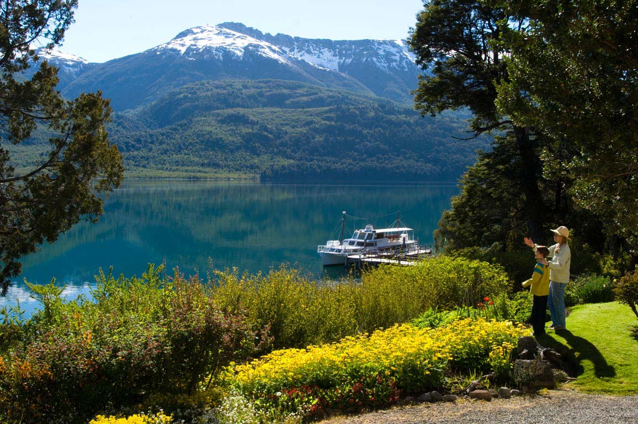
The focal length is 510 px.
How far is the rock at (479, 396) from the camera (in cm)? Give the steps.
Opposite edges: (468, 393), (491, 396)
Actual span ≈ 25.2 cm
Span in pixels = sqrt((491 - 468)^2 + (396 - 393)^2) = 23 px
Depth = focal length * actual span / span in pixels = 510 * 25.2 / 23 = 558.8 cm
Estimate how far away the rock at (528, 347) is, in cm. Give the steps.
Opposite edges: (529, 335), (529, 359)
Actual span ≈ 29.5 cm
Span in pixels = 359 - 335 = 24 px
Depth = focal length * actual span / span in pixels = 510 * 29.5 / 24 = 626.9 cm
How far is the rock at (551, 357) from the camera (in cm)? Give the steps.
Opposite edges: (541, 351), (562, 367)
Actual span ≈ 32.9 cm
Span in pixels = sqrt((562 - 541)^2 + (367 - 351)^2) = 26 px
Depth = focal length * actual span / span in pixels = 510 * 32.9 / 26 = 645.3 cm
